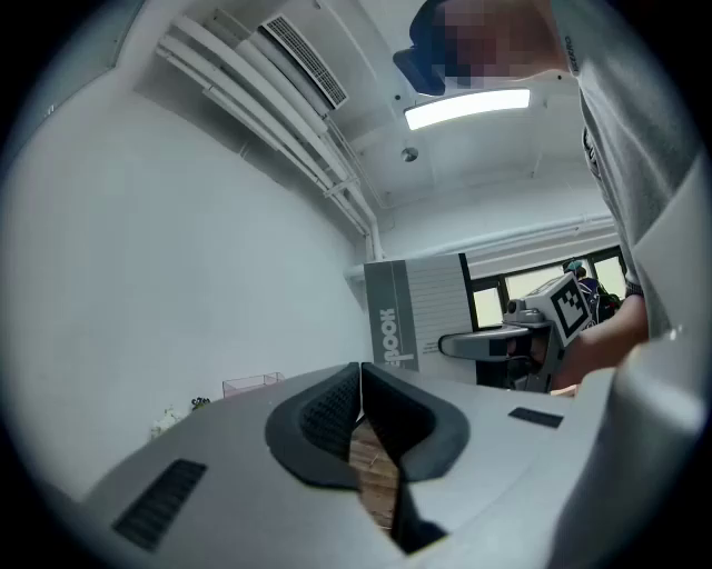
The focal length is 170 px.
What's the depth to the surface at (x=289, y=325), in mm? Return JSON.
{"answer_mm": 1239}
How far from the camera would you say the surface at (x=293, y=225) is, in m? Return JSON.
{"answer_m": 1.439}
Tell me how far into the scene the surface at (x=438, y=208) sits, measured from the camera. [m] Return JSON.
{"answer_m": 2.168}
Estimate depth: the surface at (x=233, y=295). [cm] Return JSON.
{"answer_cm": 87.7}
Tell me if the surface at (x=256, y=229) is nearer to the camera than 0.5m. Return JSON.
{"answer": false}
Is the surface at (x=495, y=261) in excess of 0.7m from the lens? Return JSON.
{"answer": true}
